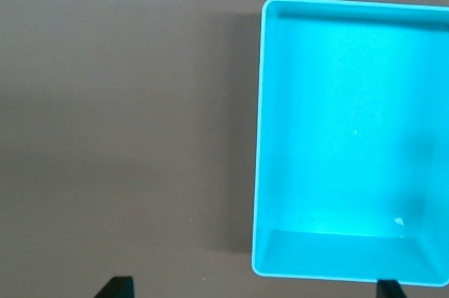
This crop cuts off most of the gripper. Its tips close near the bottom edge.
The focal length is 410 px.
How much further along its pointing direction must the tool tip go to reach the level of the turquoise bin at (x=372, y=86)?
[A] 384 millimeters
[B] 223 millimeters
=> A
How far is the turquoise bin at (x=372, y=86) displaced vertically from the end effector's aim, in the end effector frame?
[A] 84 millimeters down
[B] 84 millimeters up
=> B
how much to nudge the hand left or right for the turquoise bin at (x=372, y=86)
[A] 127 millimeters left
[B] 127 millimeters right
=> B
